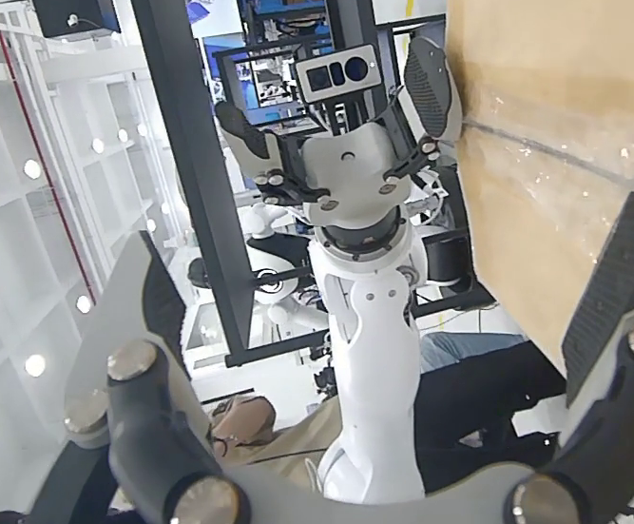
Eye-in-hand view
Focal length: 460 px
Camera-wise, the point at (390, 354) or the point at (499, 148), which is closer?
Closer: the point at (499, 148)
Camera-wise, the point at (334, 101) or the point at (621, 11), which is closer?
Closer: the point at (621, 11)
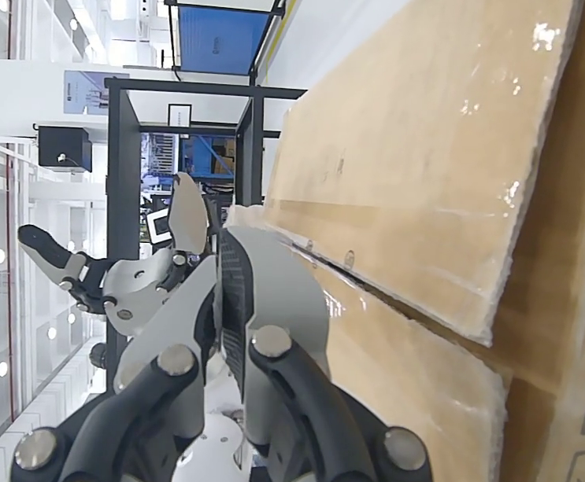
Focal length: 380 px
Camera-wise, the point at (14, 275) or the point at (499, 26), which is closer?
Closer: the point at (499, 26)
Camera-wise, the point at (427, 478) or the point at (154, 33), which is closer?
Closer: the point at (427, 478)
